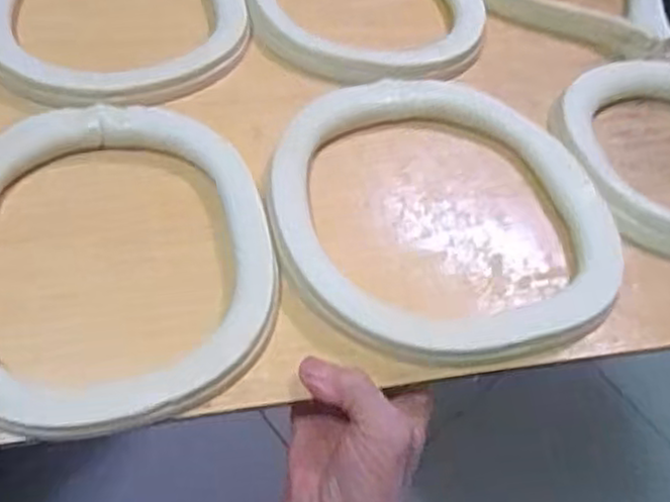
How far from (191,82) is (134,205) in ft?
0.32

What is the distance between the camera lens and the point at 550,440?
2.00 m

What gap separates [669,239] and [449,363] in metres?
0.17

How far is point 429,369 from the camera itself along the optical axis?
0.39 metres

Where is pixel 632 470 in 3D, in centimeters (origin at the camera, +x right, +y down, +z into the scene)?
(71.6, 53.1, 191.3)

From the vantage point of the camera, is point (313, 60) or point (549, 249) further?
point (313, 60)

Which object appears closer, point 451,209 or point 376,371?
point 376,371

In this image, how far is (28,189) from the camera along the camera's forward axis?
1.363 ft

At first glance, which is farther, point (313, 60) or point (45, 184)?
point (313, 60)

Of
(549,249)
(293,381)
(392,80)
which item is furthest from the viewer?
(392,80)

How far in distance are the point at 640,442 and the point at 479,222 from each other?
5.452 feet

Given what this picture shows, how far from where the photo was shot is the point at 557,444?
78.43 inches

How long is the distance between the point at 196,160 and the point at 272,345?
12.6 cm

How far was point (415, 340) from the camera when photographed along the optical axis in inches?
15.44

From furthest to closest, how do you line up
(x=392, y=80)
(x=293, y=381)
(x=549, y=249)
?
(x=392, y=80) > (x=549, y=249) > (x=293, y=381)

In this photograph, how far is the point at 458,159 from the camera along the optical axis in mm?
475

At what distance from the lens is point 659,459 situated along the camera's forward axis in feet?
6.18

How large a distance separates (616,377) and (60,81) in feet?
5.82

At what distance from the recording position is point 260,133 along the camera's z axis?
18.18 inches

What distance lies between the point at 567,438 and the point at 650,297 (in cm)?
166.5

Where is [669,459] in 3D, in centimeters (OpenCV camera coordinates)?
(78.6, 49.0, 187.0)

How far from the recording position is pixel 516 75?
552 mm

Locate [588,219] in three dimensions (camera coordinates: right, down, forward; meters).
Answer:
(0.148, -0.020, 0.448)
